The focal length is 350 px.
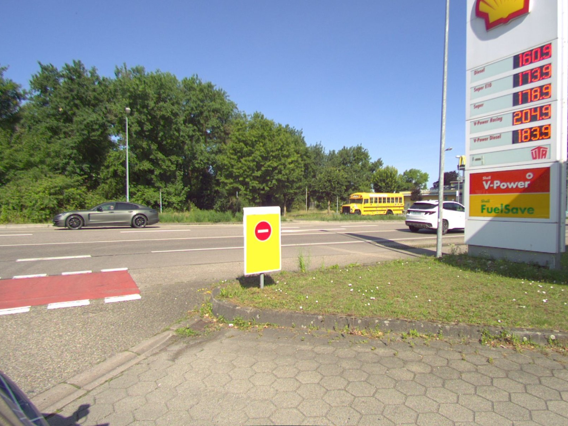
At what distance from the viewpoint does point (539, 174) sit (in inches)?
289

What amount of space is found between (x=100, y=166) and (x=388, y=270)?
34.7m

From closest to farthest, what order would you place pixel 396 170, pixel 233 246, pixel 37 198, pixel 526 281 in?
pixel 526 281 < pixel 233 246 < pixel 37 198 < pixel 396 170

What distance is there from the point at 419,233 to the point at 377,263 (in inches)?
390

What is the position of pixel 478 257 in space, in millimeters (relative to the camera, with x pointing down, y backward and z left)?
(1040, -8543, -4716)

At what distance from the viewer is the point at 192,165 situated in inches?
1438

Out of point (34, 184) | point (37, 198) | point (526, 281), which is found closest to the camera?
point (526, 281)

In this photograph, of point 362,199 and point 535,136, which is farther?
point 362,199

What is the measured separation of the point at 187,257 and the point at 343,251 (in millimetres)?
4664

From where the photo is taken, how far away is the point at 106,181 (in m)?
33.3

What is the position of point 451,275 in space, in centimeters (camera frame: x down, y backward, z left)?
(117, -679, -322)

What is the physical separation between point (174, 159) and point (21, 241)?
24340 millimetres

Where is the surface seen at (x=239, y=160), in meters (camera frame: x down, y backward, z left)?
(-4.97, -34.78, 4.34)

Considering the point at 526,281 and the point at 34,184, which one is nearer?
the point at 526,281

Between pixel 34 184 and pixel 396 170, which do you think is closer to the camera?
pixel 34 184

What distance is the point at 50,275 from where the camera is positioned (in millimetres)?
6770

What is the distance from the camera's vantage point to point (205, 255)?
945 cm

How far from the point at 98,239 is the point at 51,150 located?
2047cm

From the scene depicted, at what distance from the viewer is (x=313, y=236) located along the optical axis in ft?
49.7

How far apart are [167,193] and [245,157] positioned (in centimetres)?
898

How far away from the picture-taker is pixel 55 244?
10918mm

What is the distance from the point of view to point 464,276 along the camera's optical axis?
21.8 ft

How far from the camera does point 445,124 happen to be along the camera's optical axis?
899cm
